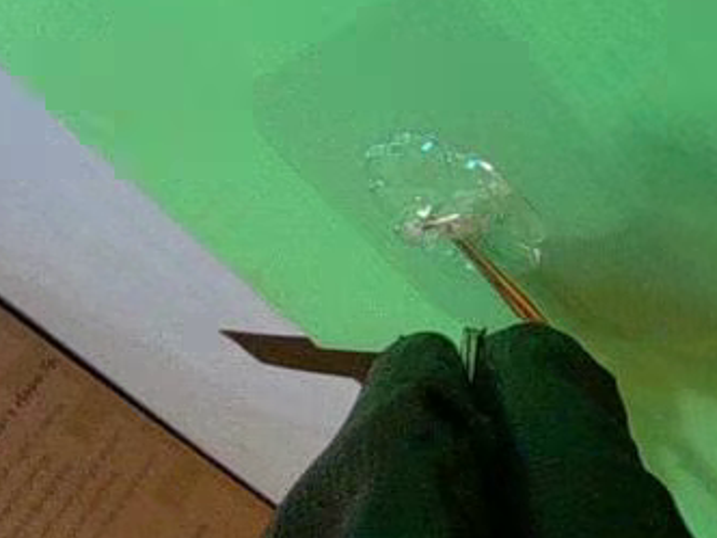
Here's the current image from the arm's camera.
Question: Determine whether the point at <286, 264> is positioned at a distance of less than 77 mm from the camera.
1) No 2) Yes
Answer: 1

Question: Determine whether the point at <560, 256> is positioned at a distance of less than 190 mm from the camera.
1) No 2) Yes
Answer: 2

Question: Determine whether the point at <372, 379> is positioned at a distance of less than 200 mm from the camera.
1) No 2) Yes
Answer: 2

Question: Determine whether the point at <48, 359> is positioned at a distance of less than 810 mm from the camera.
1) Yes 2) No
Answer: 1

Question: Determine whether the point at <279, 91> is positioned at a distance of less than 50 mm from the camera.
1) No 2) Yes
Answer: 1

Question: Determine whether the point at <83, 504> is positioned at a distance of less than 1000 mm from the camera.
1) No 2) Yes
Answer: 2

